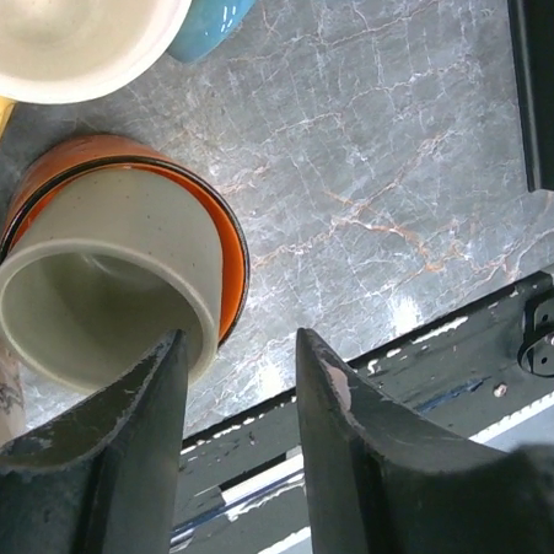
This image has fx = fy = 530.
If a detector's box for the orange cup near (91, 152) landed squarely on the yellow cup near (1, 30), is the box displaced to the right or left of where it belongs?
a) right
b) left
b)
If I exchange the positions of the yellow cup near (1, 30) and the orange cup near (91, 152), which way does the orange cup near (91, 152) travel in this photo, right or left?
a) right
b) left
b)
